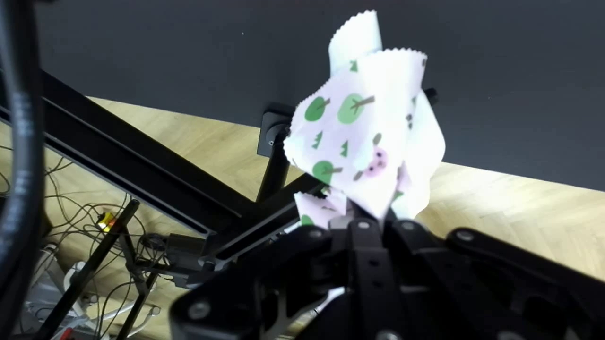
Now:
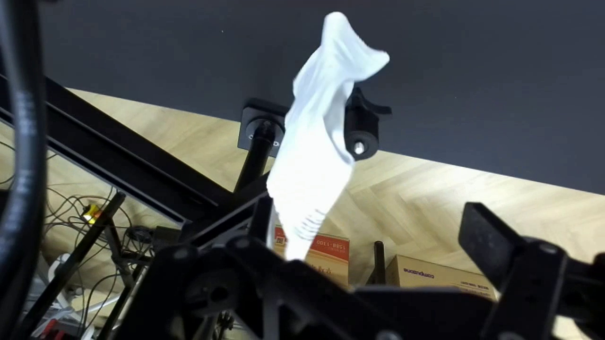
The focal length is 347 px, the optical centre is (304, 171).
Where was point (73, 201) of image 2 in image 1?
[88, 209]
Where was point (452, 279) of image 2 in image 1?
hidden
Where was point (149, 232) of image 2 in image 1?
[162, 239]
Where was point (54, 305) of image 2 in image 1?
[69, 313]
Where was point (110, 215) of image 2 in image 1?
[124, 222]
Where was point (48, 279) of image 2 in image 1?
[64, 288]
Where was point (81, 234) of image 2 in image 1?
[96, 243]
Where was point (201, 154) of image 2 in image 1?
[214, 160]
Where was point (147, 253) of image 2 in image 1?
[161, 261]
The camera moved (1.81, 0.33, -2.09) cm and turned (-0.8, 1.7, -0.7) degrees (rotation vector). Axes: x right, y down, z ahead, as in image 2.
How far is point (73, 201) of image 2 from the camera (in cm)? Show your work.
Same point in image 1: (88, 209)
Lens distortion: small
Without the rotation = (88, 209) rotated by (0.8, -1.7, 0.7) degrees = (73, 202)
Parallax in y = 202 - 201 = 1 px, too small to triangulate
Depth ≈ 193.2 cm
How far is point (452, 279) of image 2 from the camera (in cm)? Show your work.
Same point in image 1: hidden, so can't triangulate
Depth ≈ 191.5 cm
